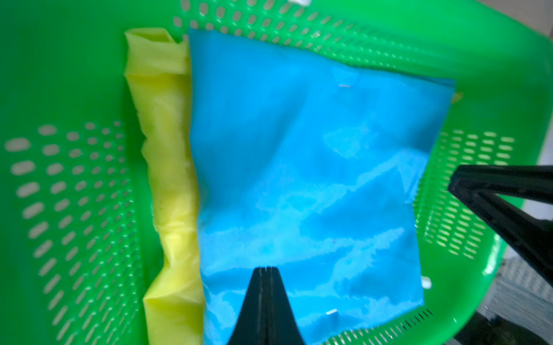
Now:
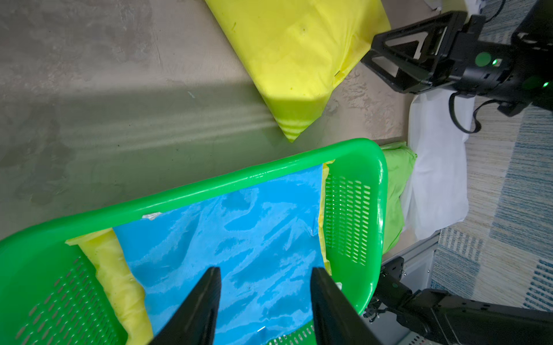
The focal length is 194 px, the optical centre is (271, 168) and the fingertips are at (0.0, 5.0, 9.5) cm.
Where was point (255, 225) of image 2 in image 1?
[353, 152]
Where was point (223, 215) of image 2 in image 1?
[329, 110]
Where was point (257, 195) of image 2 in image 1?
[374, 95]
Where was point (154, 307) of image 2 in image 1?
[208, 229]
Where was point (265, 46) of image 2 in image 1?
out of view
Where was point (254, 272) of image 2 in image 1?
[340, 222]
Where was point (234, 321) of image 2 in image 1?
[306, 285]
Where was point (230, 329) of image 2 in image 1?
[300, 295]
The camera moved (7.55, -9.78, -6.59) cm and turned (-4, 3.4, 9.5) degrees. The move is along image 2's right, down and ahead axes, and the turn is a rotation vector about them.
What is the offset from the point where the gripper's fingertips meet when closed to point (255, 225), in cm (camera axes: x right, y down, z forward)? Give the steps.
Match in image 1: (353, 152)
Lens distortion: small
Corrected for the turn = (353, 152) rotated by (4, -3.4, -9.5) degrees = (336, 127)
Disparity in y = 127 - 225 = -98 px
Pixels from centre = 127 - 168 = -41 px
Depth = (focal length × move down - pixels from centre × move ahead) / disparity = (194 × (-9.78) - (-41) × (-6.59)) / (-98) = (-1897.32 - 270.19) / (-98) = -2167.51 / (-98) = 22.1 cm
Right of the camera ≈ -1.8 cm
Down from the camera ≈ 6.1 cm
Offset = (right, down, depth) - fingertips = (-1.8, 6.1, 22.1) - (0.0, 5.0, 9.5) = (-1.8, 1.1, 12.6) cm
Would the fingertips close on that exact spot? no
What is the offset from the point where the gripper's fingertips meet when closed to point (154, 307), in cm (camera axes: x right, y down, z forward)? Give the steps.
Match in image 1: (208, 229)
Lens distortion: small
Corrected for the turn = (208, 229) rotated by (4, -3.4, -9.5) degrees = (206, 226)
Disparity in y = 226 - 307 = -81 px
Pixels from centre = 226 - 168 = 58 px
Depth = (focal length × move down - pixels from centre × move ahead) / disparity = (194 × (-9.78) - 58 × (-6.59)) / (-81) = (-1897.32 - (-382.22)) / (-81) = -1515.1 / (-81) = 18.7 cm
Right of the camera ≈ -11.2 cm
Down from the camera ≈ 12.6 cm
Offset = (right, down, depth) - fingertips = (-11.2, 12.6, 18.7) - (0.0, 5.0, 9.5) = (-11.2, 7.6, 9.2) cm
Would the fingertips close on that exact spot? no
